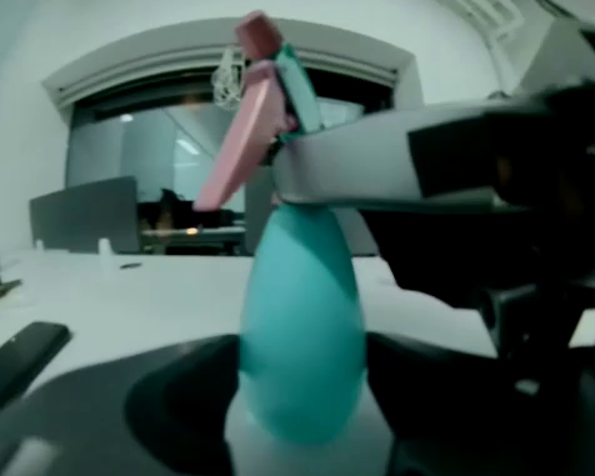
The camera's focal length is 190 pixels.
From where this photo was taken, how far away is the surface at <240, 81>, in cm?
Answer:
73.8 cm.
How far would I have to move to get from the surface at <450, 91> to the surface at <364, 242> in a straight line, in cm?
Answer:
I'd say 104.1 cm.
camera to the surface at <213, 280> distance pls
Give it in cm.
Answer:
The depth is 33.9 cm.
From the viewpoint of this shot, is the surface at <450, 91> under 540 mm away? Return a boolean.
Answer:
false
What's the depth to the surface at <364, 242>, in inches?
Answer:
I'd estimate 20.7 in.
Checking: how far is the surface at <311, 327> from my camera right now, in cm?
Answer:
I'd estimate 6.7 cm.
